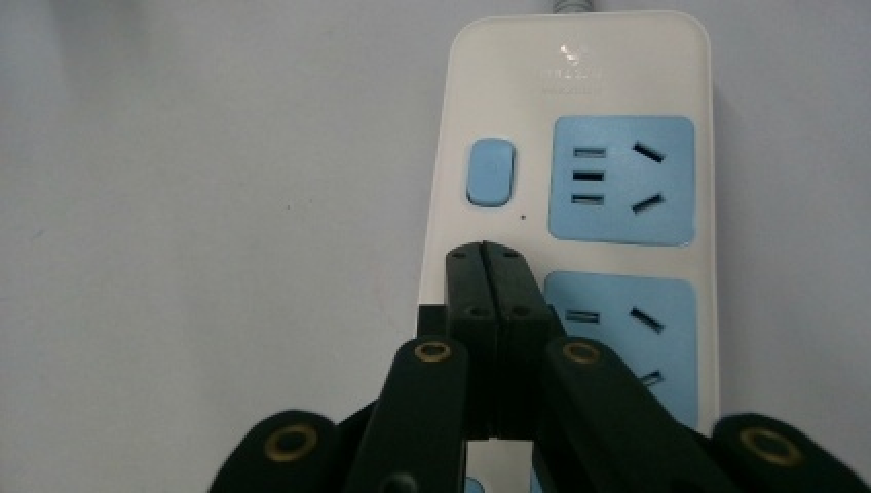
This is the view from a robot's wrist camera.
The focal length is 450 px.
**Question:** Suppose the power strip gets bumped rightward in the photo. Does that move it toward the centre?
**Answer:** no

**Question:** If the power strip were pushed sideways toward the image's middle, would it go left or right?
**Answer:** left

